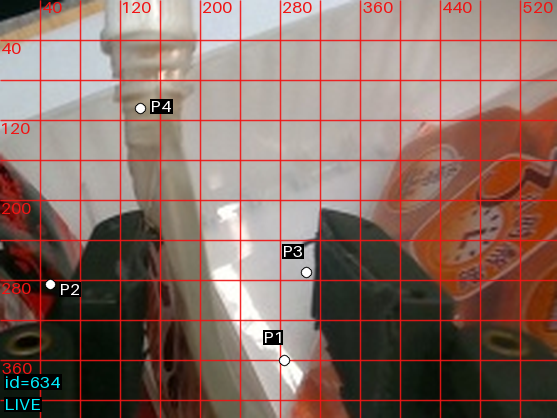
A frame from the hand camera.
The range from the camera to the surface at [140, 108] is 3.2 inches.
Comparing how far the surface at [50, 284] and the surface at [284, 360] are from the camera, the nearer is the surface at [50, 284].
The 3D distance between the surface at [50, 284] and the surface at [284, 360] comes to 5.2 inches.
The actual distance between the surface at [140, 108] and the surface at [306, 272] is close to 7.0 inches.
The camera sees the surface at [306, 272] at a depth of 9.9 inches.
